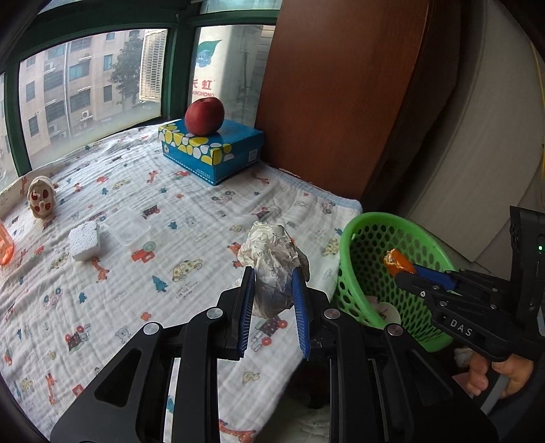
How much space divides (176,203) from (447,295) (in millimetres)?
414

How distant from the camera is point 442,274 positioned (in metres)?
0.155

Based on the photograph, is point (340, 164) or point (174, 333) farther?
point (340, 164)

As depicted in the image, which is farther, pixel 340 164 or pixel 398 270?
pixel 340 164

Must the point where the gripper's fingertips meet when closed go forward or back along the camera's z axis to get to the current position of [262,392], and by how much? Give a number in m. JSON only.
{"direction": "forward", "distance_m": 0.037}

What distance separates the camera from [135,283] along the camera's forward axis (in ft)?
0.763

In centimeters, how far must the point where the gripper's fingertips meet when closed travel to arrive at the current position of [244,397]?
15.7

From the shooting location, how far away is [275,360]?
0.198 metres

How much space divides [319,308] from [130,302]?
254 mm

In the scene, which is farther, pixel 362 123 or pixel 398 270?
pixel 362 123

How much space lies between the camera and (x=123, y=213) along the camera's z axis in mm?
317

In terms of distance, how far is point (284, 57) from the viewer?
0.345m

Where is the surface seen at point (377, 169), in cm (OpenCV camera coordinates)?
(22.0, -10.7, 40.1)

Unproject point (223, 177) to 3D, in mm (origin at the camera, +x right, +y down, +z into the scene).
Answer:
(-106, -89, 428)

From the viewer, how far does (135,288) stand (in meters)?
0.228

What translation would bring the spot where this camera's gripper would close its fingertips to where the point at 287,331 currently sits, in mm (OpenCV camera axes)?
(17, 99, 97)

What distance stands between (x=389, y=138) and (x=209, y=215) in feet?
1.217

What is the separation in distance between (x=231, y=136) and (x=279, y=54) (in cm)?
21.5

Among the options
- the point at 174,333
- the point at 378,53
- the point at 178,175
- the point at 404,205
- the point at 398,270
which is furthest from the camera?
the point at 404,205

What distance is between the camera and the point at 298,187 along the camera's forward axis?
1.531 ft

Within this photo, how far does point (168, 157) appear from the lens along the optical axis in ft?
1.564

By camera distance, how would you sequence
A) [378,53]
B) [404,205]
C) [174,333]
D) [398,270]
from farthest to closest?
[404,205] → [378,53] → [398,270] → [174,333]

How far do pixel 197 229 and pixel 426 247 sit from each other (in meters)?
0.439

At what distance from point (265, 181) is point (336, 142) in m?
0.179

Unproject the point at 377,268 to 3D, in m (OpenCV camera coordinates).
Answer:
(0.237, 0.110, 0.431)

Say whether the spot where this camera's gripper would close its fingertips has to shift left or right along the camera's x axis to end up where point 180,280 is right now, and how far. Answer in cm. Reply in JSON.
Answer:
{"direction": "left", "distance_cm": 12.6}

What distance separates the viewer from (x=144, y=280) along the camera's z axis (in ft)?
0.789
